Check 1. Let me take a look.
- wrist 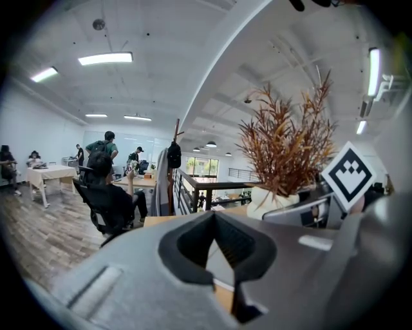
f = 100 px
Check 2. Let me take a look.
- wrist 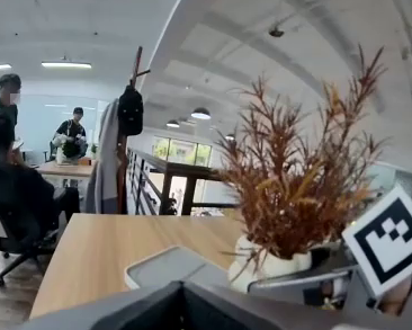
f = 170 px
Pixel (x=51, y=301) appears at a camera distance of 0.6 feet.
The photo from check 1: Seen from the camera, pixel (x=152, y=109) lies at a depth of 12.2 feet.
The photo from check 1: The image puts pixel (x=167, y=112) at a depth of 13.5 feet.
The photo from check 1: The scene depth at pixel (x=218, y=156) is 22.1 feet.
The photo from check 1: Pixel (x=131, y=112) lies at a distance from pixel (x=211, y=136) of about 16.2 feet.
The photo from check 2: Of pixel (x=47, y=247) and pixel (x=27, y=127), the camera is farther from pixel (x=27, y=127).
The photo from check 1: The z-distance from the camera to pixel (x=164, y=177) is 3.3 feet.
